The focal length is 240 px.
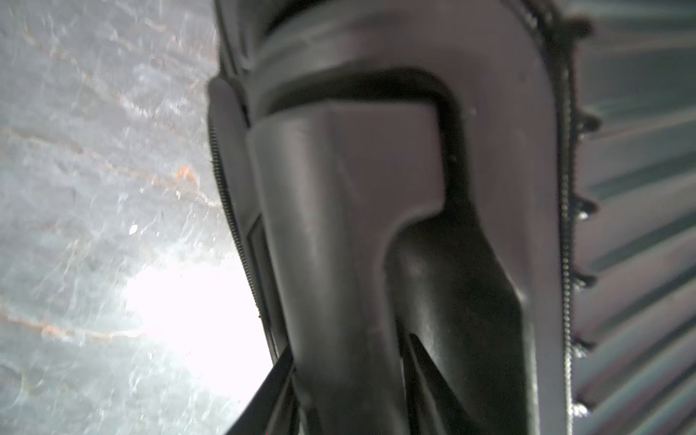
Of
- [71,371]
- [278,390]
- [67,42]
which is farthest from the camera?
[71,371]

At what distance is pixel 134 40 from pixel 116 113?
0.06 m

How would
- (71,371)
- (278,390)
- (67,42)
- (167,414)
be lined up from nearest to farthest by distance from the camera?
(278,390) < (67,42) < (71,371) < (167,414)

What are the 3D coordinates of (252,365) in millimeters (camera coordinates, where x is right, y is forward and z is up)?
(-99, 246, -145)

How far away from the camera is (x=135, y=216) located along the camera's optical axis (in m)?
0.20

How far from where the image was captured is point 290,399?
0.211 ft

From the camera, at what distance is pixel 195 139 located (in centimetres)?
20.9

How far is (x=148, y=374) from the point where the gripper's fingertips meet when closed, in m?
0.23

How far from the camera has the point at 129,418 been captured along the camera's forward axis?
214mm

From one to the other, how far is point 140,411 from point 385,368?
28.0cm

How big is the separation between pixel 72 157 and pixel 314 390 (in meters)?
0.25

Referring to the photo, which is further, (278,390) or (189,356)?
(189,356)

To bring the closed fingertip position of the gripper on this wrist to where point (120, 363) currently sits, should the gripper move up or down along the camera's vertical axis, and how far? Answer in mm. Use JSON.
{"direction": "down", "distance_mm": 71}

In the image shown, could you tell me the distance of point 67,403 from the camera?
0.20 metres

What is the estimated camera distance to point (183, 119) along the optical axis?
0.20 metres

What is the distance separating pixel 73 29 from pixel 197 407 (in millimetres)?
309

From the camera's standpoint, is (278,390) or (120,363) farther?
(120,363)

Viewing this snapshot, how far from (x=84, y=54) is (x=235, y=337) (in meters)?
0.25

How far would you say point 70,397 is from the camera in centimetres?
19.9

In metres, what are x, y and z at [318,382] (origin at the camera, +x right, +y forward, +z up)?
(-0.008, 0.063, -0.041)

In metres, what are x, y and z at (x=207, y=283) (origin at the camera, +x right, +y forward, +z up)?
(-0.131, 0.224, -0.061)

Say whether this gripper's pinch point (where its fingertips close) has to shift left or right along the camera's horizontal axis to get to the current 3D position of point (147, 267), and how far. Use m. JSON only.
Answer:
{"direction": "left", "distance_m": 0.172}

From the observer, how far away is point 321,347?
60mm

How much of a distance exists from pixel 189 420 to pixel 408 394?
0.28 metres

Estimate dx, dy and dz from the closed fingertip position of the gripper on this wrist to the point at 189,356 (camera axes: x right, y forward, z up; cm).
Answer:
(-14.9, 13.0, -7.5)

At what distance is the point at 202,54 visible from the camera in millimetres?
204
